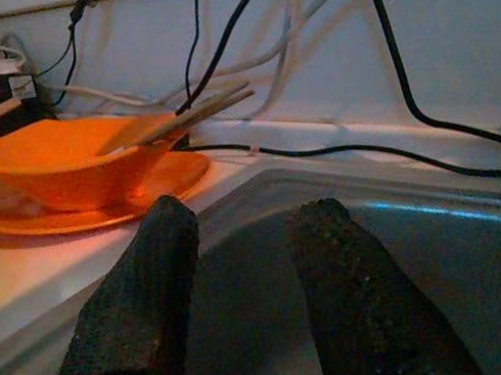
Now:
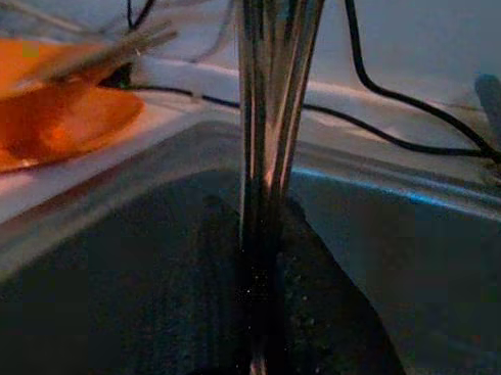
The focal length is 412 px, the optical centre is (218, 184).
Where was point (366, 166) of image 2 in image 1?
[430, 194]
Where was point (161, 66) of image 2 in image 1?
[217, 127]
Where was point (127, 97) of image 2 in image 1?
[196, 156]
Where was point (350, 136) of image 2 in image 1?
[407, 169]
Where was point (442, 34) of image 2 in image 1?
[482, 66]
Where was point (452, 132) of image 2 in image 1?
out of view
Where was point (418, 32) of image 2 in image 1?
[459, 67]
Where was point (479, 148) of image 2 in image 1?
out of view
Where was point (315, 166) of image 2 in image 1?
[380, 199]
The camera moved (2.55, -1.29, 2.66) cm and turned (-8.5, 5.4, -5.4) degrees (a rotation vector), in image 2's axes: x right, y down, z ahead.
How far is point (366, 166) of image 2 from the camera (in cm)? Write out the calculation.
Match in image 1: (430, 194)
Lens distortion: small
Corrected for the turn = (430, 194) rotated by (8.5, -5.4, 5.4) degrees = (385, 151)
Parallax in x = 385 - 366 = 19 px
Pixels from centre = 385 - 218 = 167 px
Depth = (focal length * move right - pixels from centre * move ahead) / parallax = (412 * 2.55 - 167 * 2.66) / 19 = (1050.6 - 444.22) / 19 = 606.38 / 19 = 31.9 cm
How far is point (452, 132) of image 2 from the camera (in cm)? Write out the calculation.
Match in image 1: out of view, so can't triangulate
Depth: about 32.2 cm
